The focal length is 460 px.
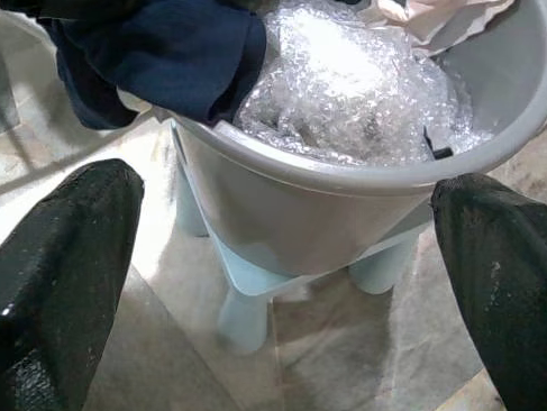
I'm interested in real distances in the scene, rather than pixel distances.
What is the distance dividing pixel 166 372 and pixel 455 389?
1.528 feet

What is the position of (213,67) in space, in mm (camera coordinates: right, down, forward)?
(-34, -79, 258)

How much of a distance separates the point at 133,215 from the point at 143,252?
73.8 centimetres

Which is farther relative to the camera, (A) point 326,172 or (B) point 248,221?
(B) point 248,221

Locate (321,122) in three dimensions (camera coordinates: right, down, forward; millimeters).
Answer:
(28, -48, 266)

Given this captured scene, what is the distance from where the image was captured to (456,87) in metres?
0.39

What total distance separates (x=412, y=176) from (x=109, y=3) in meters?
0.20

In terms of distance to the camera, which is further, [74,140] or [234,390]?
[74,140]

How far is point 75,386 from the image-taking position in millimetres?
72

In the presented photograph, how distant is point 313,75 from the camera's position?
26.9 centimetres

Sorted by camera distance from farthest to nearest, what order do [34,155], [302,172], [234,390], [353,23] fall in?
1. [34,155]
2. [234,390]
3. [353,23]
4. [302,172]

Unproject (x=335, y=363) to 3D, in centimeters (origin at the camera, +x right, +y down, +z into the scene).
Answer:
(10.1, 25.9, 76.5)

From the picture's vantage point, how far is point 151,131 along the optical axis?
0.91 meters

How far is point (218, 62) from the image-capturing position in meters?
0.26

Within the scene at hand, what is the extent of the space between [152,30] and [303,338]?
0.62 meters

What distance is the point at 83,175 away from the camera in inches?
3.33

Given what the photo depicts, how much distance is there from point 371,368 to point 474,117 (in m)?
0.53

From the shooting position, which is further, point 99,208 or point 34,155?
point 34,155

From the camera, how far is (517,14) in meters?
0.35

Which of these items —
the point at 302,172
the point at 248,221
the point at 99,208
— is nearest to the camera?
the point at 99,208

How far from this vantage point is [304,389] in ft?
2.44

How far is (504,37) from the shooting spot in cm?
36.2

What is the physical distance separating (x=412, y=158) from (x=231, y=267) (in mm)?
313
